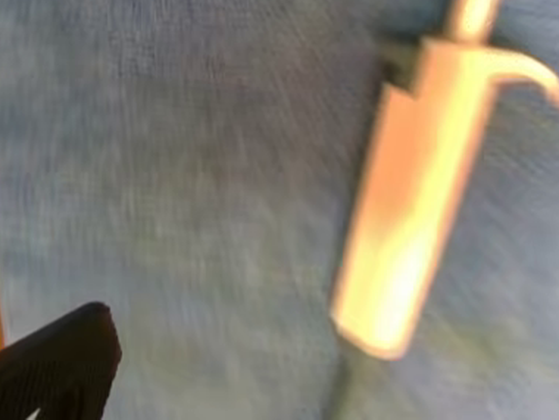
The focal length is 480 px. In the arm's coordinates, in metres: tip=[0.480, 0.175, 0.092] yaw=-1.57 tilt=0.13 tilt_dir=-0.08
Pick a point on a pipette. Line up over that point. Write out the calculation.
Pipette: pixel (424, 208)
Spot straight below the gripper: (346, 171)
Offset right in the image ≈ 0.027 m
Offset up in the image ≈ -0.006 m
Image right, in the arm's axes = (cos(yaw), sin(yaw)) = (cos(-1.57), sin(-1.57)) = (0.001, -1.000)
Image up, in the arm's axes = (-sin(yaw), cos(yaw)) = (1.000, 0.001)
Move = offset right × image right + offset up × image up = 0.027 × (0.001, -1.000) + (-0.006) × (1.000, 0.001) = (-0.006, -0.027) m
Target = tip + move = (0.480, 0.175) + (-0.006, -0.027) = (0.474, 0.148) m
Length of the move = √((-0.006)² + (-0.027)²) = 0.028 m
Already lined up (within 0.02 m)? 0.028 ≥ 0.02, so no
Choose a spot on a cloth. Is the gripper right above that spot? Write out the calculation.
Cloth: pixel (166, 111)
Spot straight below the gripper: (346, 171)
Offset right in the image ≈ -0.068 m
Offset up in the image ≈ 0.023 m
Image right, in the arm's axes = (cos(yaw), sin(yaw)) = (cos(-1.57), sin(-1.57)) = (0.001, -1.000)
Image up, in the arm's axes = (-sin(yaw), cos(yaw)) = (1.000, 0.001)
Move = offset right × image right + offset up × image up = -0.068 × (0.001, -1.000) + 0.023 × (1.000, 0.001) = (0.023, 0.068) m
Target = tip + move = (0.480, 0.175) + (0.023, 0.068) = (0.503, 0.243) m
Length of the move = √(0.023² + 0.068²) = 0.072 m
Lined up (within 0.02 m)? 0.072 ≥ 0.02, so no
